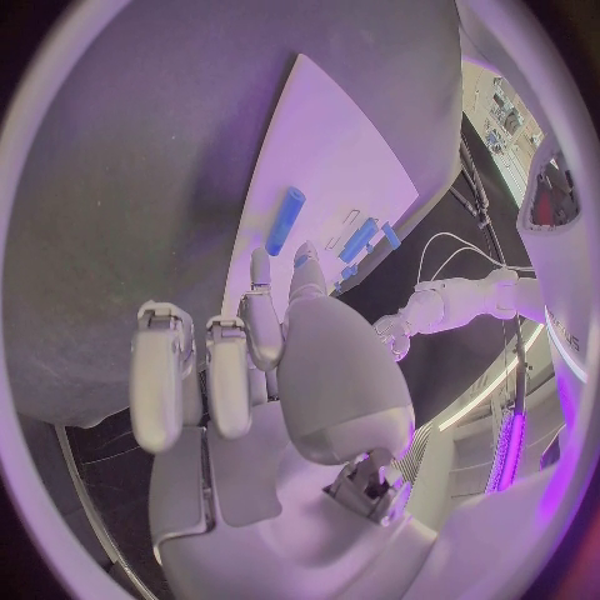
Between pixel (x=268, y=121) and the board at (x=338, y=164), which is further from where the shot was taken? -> the board at (x=338, y=164)
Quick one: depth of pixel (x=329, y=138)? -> 9.5cm
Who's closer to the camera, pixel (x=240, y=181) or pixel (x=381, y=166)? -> pixel (x=240, y=181)
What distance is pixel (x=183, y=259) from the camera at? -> 10.9cm
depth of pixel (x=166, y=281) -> 11.2cm
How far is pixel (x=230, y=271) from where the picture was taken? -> 15.2cm
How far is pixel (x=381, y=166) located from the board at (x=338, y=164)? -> 7.4cm
